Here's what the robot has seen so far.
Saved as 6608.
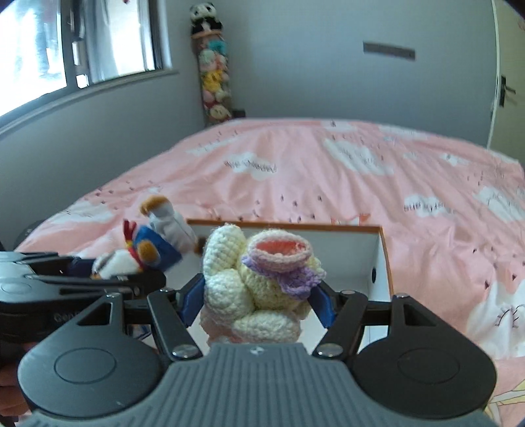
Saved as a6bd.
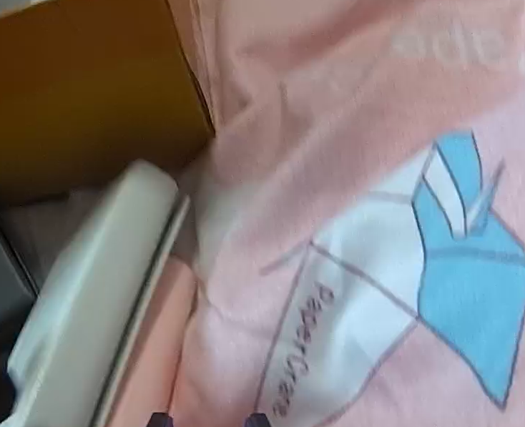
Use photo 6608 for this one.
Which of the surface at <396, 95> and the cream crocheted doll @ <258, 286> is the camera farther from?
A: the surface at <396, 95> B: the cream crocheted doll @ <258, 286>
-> A
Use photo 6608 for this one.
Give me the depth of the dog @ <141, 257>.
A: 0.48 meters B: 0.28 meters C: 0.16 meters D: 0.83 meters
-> C
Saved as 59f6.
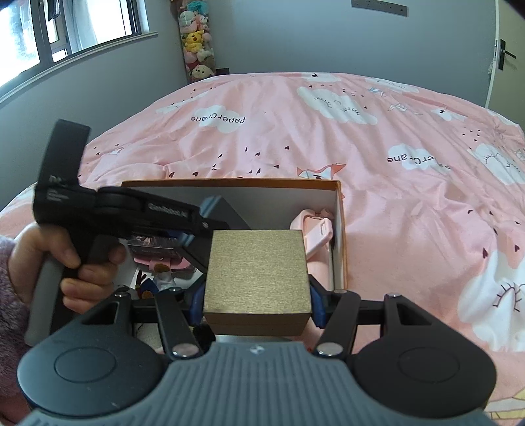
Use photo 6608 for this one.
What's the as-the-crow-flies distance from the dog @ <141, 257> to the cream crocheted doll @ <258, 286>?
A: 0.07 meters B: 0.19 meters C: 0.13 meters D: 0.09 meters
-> D
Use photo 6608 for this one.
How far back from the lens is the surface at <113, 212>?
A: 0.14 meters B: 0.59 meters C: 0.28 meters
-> B
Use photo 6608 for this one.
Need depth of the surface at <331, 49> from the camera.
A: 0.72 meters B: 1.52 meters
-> B
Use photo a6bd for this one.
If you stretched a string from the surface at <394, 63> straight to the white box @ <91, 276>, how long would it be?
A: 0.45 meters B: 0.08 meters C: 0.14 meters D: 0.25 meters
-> C
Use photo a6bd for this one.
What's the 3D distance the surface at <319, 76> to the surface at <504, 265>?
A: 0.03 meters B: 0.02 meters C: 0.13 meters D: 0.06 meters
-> C
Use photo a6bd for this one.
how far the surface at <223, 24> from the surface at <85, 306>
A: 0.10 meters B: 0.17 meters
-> B
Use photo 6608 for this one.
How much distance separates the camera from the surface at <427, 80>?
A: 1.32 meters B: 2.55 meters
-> A
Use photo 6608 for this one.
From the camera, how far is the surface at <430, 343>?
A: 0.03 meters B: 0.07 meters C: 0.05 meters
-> C
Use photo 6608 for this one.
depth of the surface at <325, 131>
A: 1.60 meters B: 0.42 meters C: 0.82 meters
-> C
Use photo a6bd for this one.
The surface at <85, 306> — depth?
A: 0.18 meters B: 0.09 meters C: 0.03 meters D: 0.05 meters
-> A
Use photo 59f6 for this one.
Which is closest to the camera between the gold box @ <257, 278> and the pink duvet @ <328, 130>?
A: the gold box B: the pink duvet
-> A
